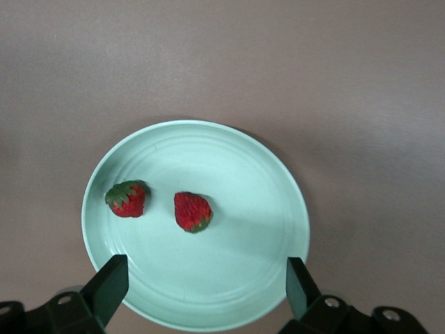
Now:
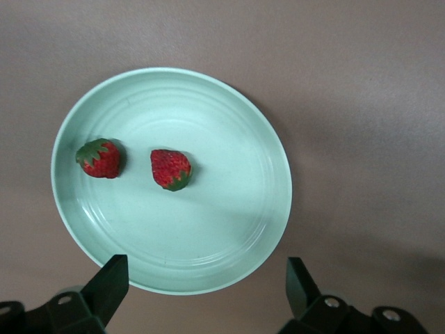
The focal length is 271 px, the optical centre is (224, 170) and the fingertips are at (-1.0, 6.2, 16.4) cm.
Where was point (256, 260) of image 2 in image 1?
[274, 298]
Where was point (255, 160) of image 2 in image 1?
[273, 201]
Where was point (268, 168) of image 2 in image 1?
[285, 209]
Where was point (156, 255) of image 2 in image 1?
[175, 290]
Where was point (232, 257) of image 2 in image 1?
[250, 294]
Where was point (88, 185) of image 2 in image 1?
[114, 223]
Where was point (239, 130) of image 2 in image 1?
[258, 173]
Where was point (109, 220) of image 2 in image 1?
[131, 256]
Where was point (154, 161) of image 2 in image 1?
[176, 206]
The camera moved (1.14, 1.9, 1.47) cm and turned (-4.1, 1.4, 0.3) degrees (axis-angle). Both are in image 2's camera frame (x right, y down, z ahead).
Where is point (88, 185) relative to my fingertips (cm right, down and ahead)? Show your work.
In image 1: (114, 223)
Lens distortion: small
Without the rotation = (114, 223) rotated by (4.1, -1.4, -0.3) degrees = (108, 204)
Disparity in x = 108 − 88 = 20 px
Pixels from centre = 108 − 224 = -116 px
Depth = (focal length × move right − pixels from centre × move ahead) ÷ disparity = (271 × 1.14 − (-116) × 1.47) ÷ 20 = (308.94 − (-170.52)) ÷ 20 = 479.46 ÷ 20 = 24.0 cm
Right of the camera ≈ -12.2 cm
Down from the camera ≈ 1.4 cm
From the fingertips = (right, down, depth) − fingertips = (-12.2, 1.4, 24.0) − (-1.0, 6.2, 16.4) = (-11.2, -4.8, 7.6) cm
Between the fingers? no
